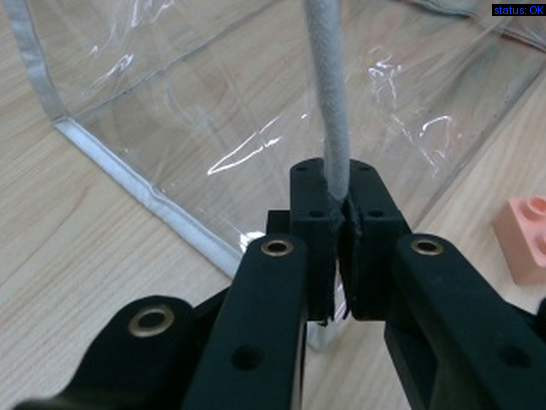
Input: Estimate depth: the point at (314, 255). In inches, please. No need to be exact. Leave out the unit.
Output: 3
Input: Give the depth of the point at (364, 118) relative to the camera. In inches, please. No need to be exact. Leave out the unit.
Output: 8
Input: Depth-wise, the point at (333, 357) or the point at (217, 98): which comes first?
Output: point at (333, 357)
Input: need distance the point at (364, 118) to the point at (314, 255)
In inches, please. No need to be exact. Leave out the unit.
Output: 6
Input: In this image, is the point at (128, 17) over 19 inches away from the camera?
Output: No.
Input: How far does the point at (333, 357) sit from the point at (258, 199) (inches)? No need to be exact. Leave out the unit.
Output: 3
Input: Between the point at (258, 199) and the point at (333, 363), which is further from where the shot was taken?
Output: point at (258, 199)
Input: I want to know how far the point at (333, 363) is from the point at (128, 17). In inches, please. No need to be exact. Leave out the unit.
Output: 11
